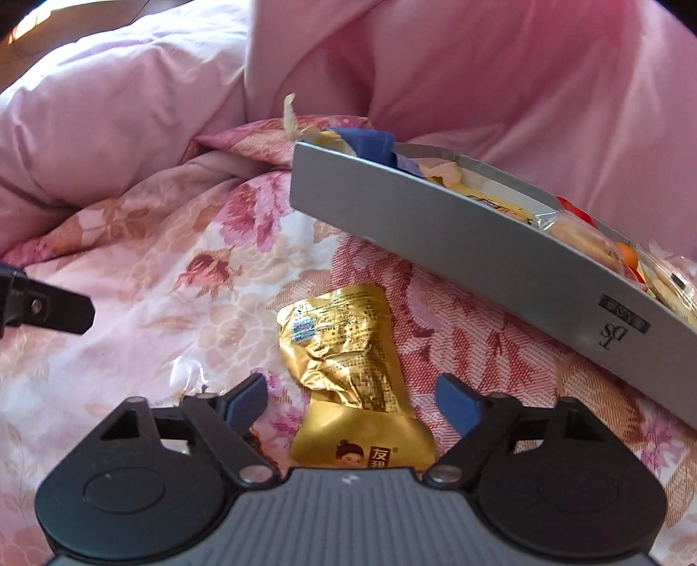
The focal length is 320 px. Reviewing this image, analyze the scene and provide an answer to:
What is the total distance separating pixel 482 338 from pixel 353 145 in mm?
134

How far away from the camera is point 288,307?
0.586 feet

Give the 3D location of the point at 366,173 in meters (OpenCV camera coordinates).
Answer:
(0.006, -0.054, 0.128)

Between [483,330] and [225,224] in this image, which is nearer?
[483,330]

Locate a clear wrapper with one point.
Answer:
[187, 373]

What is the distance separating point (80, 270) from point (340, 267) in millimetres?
205

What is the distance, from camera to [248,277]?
212 millimetres

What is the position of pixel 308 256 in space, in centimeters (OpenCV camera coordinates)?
(-2.8, -2.9, 20.5)

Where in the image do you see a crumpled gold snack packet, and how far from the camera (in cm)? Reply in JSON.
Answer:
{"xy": [344, 348], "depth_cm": 15.9}

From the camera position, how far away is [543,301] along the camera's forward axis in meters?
0.10

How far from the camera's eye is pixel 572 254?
0.293 feet

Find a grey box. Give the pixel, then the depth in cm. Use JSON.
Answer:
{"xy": [435, 235], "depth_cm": 12.2}

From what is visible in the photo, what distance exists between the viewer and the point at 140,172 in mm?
251

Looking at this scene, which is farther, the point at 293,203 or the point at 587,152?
the point at 587,152

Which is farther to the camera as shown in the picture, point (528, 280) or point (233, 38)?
point (233, 38)

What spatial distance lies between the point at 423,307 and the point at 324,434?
0.263 feet

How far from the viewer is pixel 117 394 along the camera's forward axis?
12.5cm

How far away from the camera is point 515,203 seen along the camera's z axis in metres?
0.30

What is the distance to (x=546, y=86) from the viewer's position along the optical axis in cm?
29.1

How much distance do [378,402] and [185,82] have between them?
0.32m
